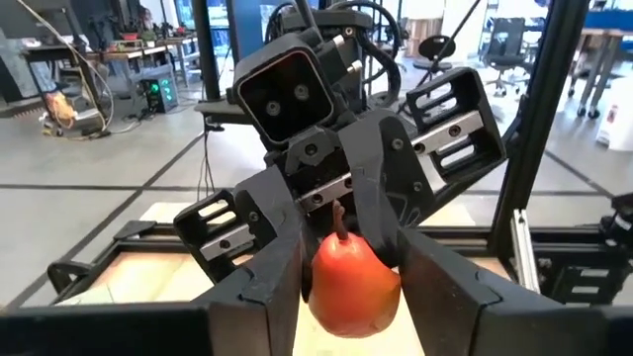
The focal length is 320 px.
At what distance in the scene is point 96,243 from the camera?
2.079 meters

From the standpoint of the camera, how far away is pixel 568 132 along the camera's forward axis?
12.284 ft

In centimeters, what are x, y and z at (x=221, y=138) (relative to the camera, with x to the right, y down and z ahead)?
(-114.9, -49.7, 375.5)

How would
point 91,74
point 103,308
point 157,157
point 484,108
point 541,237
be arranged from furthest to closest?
point 91,74 > point 157,157 > point 541,237 > point 484,108 > point 103,308

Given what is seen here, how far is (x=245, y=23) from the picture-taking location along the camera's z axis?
0.876 meters

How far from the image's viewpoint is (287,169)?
0.580 feet

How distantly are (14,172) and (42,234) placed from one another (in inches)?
56.36

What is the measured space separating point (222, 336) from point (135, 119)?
17.226ft

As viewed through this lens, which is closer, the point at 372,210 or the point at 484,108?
the point at 372,210

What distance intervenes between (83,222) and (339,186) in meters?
2.778

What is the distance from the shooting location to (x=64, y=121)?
4.058 m

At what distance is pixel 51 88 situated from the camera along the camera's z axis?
410.4 cm

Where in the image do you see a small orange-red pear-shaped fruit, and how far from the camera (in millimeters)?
(353, 287), 94 millimeters

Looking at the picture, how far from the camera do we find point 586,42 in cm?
426.0

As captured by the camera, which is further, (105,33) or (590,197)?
(105,33)

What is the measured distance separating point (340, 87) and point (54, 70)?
210.40 inches

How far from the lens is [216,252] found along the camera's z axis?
181 mm

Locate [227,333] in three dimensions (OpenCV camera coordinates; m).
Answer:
(-0.012, 0.020, 0.042)
